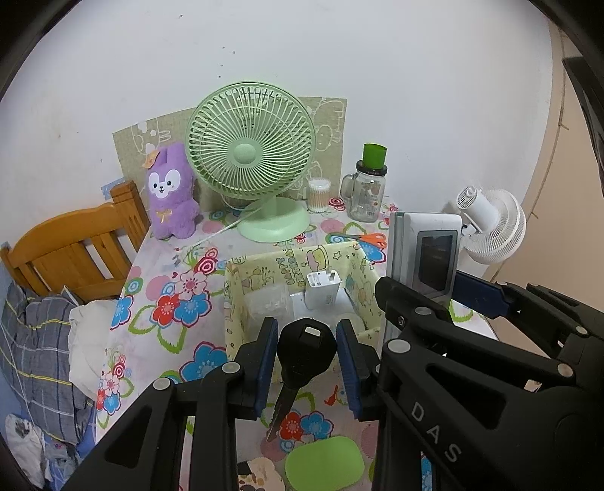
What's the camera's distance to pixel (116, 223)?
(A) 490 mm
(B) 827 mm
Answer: A
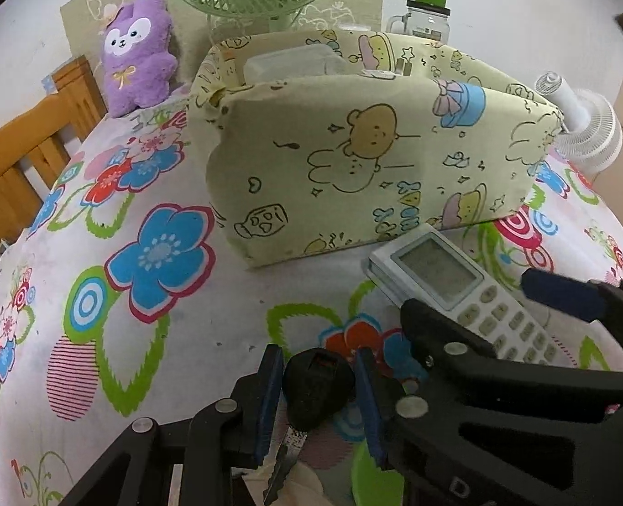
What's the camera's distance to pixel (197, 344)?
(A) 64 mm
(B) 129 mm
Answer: B
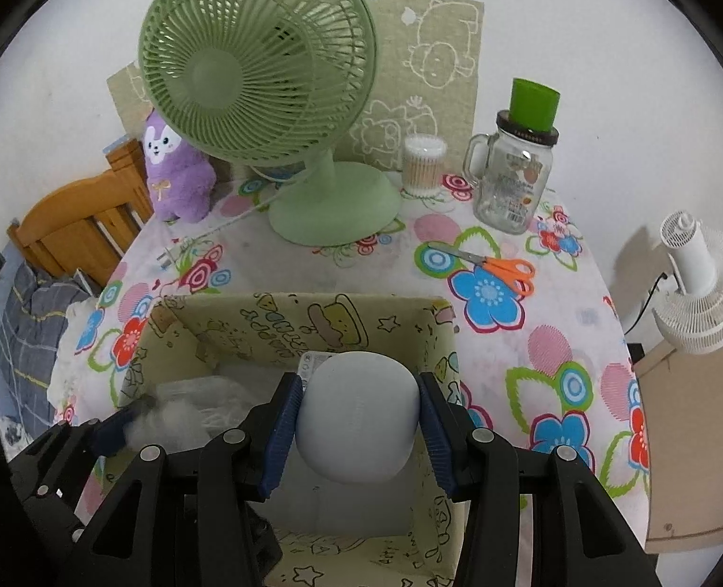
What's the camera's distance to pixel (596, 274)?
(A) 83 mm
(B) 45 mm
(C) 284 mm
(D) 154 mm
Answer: C
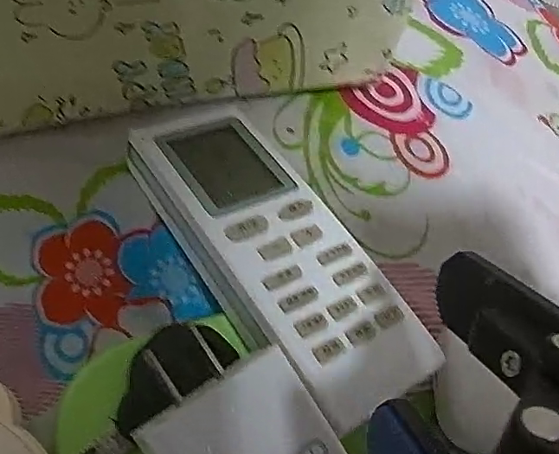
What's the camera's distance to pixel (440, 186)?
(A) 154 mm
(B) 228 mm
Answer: B
